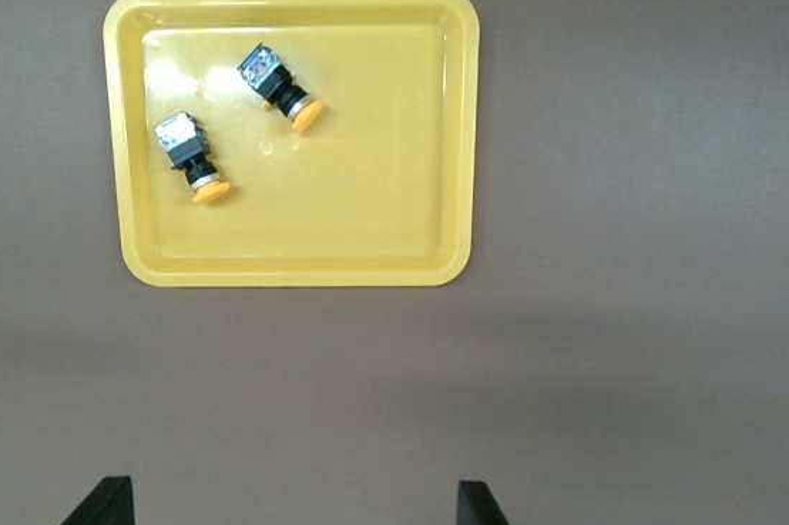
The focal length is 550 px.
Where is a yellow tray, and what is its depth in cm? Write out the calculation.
Location: (356, 201)
Edges: (113, 136), (473, 136)
Size in the image = 473 - 113 = 360 px
Physical size ≈ 33.5 cm
Depth = focal length · physical size / size in the image = 550 · 33.5 / 360 = 51.2 cm
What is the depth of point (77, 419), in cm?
59.9
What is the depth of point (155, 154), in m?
0.539
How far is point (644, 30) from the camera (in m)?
0.501
